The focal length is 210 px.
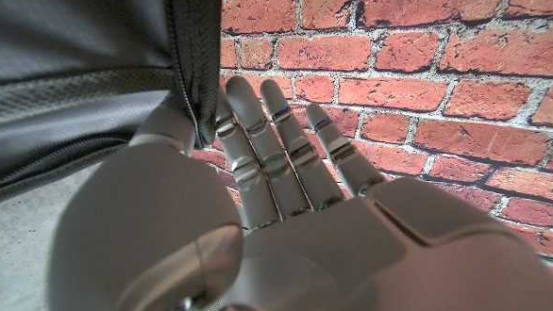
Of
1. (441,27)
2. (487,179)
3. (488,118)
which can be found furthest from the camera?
(487,179)

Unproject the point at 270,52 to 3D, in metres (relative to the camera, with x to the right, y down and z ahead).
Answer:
(-0.014, -0.206, 0.465)

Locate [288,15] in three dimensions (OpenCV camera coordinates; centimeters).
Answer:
(2.2, -24.7, 41.3)

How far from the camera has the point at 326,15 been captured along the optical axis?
385 millimetres

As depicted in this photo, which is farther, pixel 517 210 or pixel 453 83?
pixel 517 210

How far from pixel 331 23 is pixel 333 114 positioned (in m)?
0.172

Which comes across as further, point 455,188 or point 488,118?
point 455,188

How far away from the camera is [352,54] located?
15.83 inches

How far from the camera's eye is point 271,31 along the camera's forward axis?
443mm

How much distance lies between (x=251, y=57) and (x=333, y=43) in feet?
0.614

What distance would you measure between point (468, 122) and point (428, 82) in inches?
3.95

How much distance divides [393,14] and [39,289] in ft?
4.246

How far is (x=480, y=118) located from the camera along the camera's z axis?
0.377 metres

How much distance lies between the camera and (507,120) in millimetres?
364

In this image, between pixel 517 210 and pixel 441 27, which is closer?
pixel 441 27

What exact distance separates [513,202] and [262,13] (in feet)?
1.995

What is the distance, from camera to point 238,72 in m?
0.527

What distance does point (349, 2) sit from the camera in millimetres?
362

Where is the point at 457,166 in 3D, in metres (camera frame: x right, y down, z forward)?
(0.361, 0.021, 0.429)

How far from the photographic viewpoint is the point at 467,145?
403 mm

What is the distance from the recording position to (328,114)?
0.501 meters

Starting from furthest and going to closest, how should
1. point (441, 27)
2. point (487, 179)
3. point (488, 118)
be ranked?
1. point (487, 179)
2. point (488, 118)
3. point (441, 27)

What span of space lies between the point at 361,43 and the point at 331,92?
10.3cm
